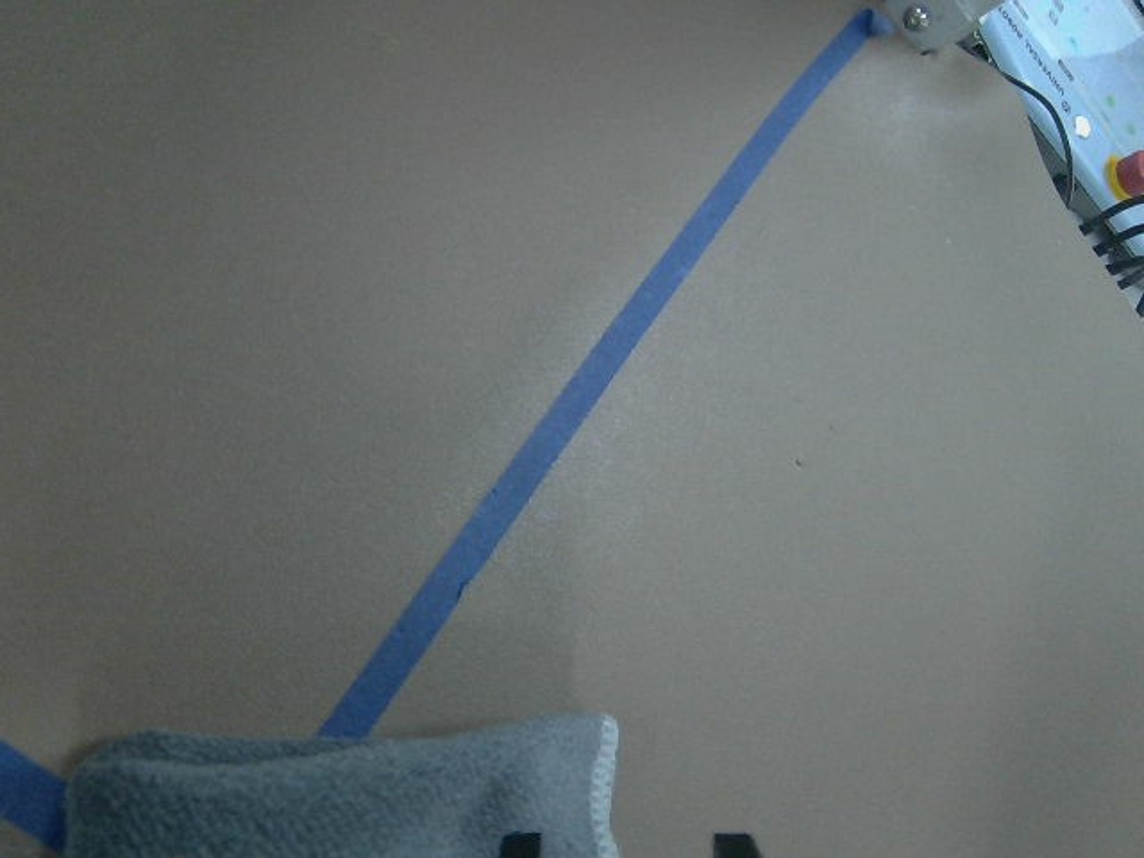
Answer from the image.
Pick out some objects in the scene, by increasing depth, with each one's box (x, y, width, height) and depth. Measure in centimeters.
gray cloth: [66, 717, 552, 141]; 16.3 cm
red emergency stop button: [1108, 150, 36, 48]; 53.1 cm

